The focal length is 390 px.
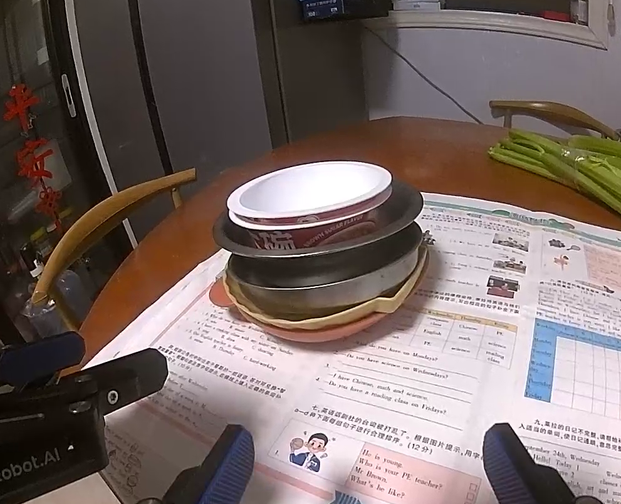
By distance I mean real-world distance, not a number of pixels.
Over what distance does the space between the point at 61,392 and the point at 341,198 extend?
0.678 feet

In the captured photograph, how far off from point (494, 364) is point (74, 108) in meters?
1.789

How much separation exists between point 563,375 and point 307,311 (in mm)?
163

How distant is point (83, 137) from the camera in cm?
145.8

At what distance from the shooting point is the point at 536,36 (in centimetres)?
104.9

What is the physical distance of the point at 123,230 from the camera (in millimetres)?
1713

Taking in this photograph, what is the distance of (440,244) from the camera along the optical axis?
1.109ft

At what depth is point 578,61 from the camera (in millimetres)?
1006

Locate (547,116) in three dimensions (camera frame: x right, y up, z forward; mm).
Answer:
(815, 538, 1137)

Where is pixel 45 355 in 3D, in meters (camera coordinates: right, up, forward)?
(-0.140, -0.044, 0.159)

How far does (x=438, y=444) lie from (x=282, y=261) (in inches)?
5.11

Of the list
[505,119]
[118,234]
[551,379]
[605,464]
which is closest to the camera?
[605,464]

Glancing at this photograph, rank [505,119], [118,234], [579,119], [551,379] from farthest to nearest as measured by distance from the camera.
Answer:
[118,234] → [505,119] → [579,119] → [551,379]

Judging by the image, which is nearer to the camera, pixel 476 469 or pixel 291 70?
pixel 476 469

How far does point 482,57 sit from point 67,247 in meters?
1.400

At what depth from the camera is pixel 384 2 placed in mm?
1126

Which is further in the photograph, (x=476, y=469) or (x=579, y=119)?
(x=579, y=119)

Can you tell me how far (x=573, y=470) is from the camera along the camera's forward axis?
0.137 meters

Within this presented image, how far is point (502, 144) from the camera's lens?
0.528m

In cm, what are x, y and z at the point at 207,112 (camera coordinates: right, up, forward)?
(-31.9, 42.9, 108.5)

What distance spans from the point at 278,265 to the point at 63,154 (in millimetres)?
1723

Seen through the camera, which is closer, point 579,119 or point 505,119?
point 579,119

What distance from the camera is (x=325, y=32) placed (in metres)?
1.148
